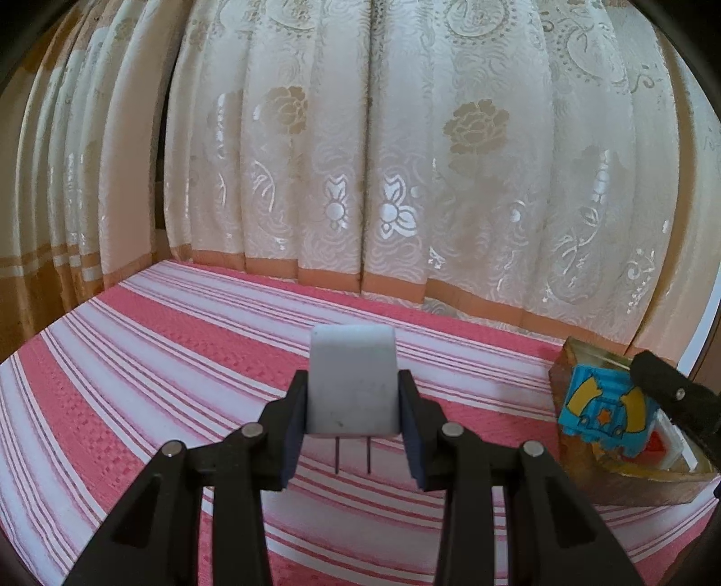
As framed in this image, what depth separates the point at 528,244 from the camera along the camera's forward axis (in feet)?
0.982

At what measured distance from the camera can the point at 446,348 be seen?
0.309 metres

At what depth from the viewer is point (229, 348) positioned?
259 millimetres

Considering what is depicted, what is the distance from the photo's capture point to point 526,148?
24.0 cm

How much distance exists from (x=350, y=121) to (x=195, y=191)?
0.904 ft

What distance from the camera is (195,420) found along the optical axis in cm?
17.4

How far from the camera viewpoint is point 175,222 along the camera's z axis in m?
0.420

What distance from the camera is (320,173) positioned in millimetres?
318

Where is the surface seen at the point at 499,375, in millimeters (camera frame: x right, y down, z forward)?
(163, 74, 271)

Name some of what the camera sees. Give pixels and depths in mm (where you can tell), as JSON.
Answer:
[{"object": "tray", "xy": [559, 375], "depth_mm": 241}, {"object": "cream floral curtain", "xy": [361, 157], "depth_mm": 297}, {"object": "pink striped cloth", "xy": [181, 359], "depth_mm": 230}, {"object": "blue brick", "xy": [599, 406]}, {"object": "white plug adapter", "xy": [354, 384], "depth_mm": 105}]

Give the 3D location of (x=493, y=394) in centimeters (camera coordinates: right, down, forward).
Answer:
(14.2, 8.6, 24.4)

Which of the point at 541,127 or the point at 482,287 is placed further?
the point at 482,287

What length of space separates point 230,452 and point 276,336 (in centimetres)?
22.8

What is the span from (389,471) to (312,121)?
1.228ft

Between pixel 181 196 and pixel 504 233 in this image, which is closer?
pixel 504 233

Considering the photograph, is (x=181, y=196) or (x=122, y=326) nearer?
(x=122, y=326)

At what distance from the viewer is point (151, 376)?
0.660 ft

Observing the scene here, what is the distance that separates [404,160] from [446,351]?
226 millimetres
